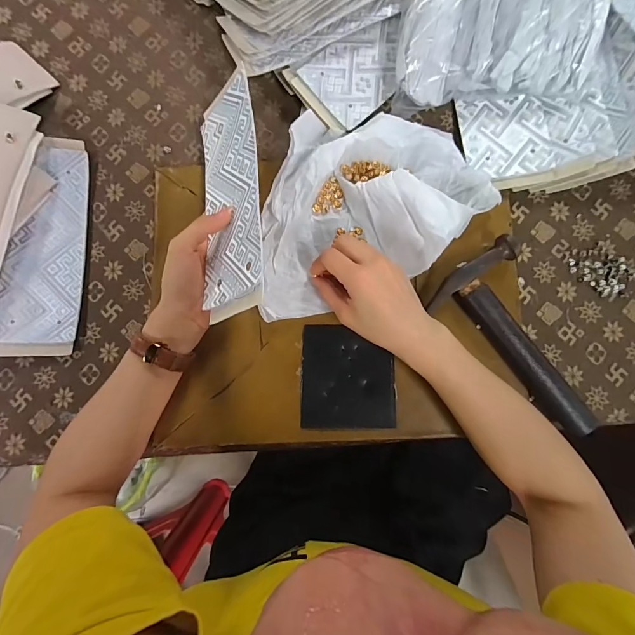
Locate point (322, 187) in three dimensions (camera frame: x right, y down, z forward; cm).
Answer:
(0.6, -14.6, 40.0)

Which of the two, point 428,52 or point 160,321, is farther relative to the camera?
point 428,52

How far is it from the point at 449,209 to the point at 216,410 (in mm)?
313

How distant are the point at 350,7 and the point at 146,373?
1.501 ft

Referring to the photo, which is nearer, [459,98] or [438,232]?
[438,232]

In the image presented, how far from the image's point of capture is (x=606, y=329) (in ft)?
1.298

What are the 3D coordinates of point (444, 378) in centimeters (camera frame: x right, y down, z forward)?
(11.8, 5.7, 33.0)

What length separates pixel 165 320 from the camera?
33.7cm

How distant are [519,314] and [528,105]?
0.238 meters

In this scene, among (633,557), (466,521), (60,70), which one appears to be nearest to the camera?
(633,557)

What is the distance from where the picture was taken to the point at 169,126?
0.425 metres

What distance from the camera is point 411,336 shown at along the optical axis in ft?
1.072

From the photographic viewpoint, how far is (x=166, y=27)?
43.6 centimetres

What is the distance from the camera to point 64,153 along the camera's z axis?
1.340ft

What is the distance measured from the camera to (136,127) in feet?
1.397

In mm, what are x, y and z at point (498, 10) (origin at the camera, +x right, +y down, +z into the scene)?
(193, -327, 378)

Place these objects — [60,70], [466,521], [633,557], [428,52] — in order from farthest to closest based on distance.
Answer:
[466,521], [60,70], [428,52], [633,557]

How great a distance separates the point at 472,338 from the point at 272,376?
220mm

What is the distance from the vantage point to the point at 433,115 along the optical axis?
42.7 centimetres

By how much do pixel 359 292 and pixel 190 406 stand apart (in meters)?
0.218

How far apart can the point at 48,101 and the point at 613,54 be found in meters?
0.640

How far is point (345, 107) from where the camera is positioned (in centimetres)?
41.2

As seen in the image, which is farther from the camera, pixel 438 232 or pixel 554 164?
pixel 554 164
